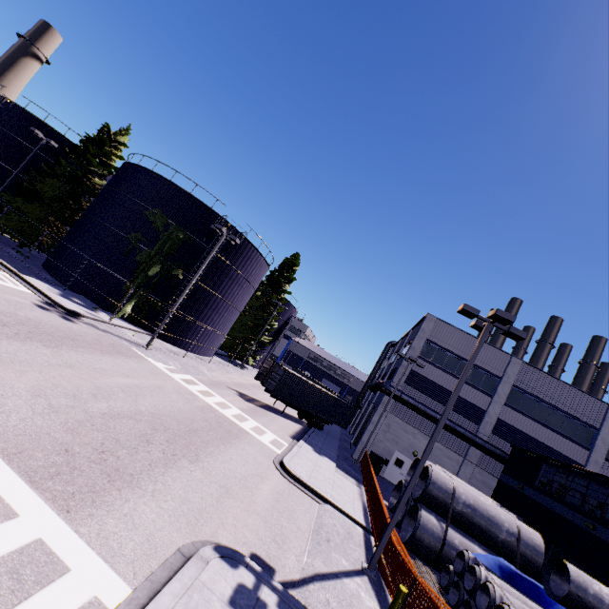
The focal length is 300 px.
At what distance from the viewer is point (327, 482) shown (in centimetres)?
1608

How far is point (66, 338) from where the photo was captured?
14.7 metres

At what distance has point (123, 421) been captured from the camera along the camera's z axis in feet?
34.6

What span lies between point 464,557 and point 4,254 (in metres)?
34.4

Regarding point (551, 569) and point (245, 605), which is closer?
point (245, 605)

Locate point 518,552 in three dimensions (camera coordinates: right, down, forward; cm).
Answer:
(965, 1119, 1375)

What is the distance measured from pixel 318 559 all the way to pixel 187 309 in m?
22.8

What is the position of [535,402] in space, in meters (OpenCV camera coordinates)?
(20.05, 8.56, 26.45)

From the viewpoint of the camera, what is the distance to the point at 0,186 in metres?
31.6

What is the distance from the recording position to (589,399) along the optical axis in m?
25.9

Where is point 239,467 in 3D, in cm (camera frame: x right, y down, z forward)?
(-265, 663, 1237)

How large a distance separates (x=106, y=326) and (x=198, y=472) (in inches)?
582

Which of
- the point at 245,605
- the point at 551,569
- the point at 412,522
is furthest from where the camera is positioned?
the point at 412,522

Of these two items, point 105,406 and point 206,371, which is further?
point 206,371

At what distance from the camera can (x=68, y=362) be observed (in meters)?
12.4

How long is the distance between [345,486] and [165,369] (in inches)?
514

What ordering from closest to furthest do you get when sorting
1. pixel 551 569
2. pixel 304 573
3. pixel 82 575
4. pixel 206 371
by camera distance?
pixel 82 575, pixel 304 573, pixel 551 569, pixel 206 371

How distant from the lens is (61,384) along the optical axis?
10438 mm

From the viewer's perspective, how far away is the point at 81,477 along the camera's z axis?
7.09 meters

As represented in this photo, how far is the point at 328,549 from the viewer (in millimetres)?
10164

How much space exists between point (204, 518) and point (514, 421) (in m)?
27.8

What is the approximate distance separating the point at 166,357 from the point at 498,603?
69.9ft
